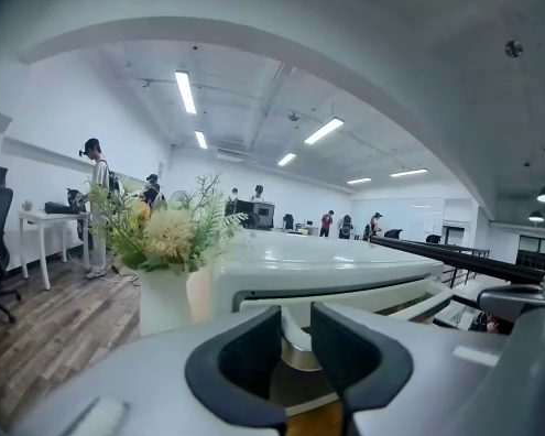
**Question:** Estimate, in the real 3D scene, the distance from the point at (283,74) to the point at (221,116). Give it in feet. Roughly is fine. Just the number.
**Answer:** 7

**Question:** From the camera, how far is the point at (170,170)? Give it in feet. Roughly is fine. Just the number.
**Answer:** 17

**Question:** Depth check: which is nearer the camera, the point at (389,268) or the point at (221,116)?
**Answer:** point at (389,268)

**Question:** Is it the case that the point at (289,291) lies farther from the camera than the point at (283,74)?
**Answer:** No

